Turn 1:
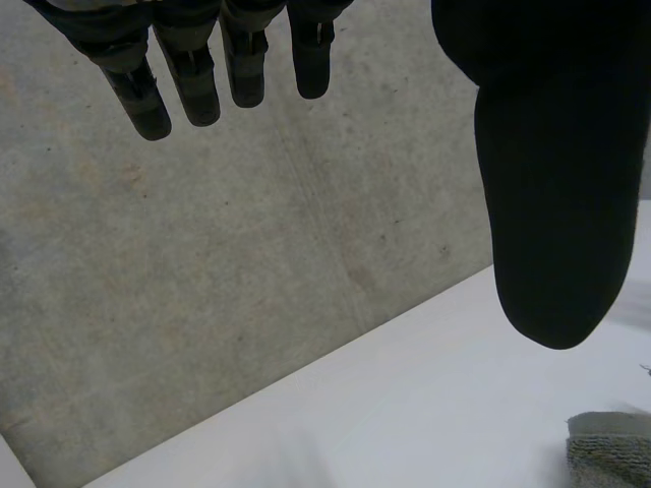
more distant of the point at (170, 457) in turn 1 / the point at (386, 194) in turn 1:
The point at (386, 194) in turn 1.
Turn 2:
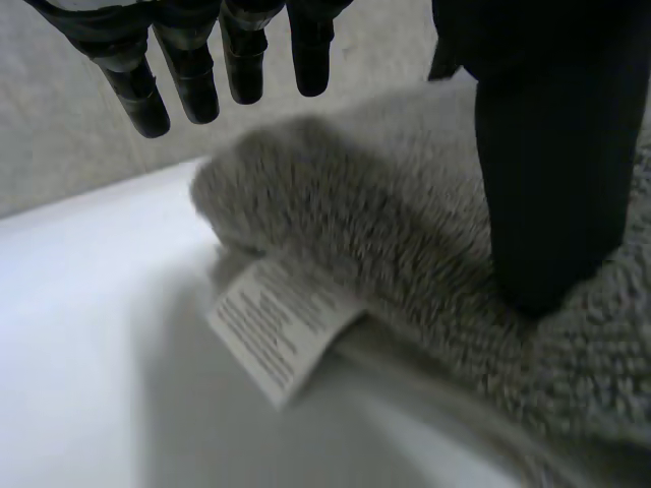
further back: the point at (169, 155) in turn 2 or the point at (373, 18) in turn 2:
The point at (373, 18) in turn 2.
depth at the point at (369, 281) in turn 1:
744mm.
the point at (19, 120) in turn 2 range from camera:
516mm.
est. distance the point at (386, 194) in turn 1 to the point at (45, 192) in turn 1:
541mm.
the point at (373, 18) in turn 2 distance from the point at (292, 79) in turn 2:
197mm.
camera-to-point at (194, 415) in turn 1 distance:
666mm.
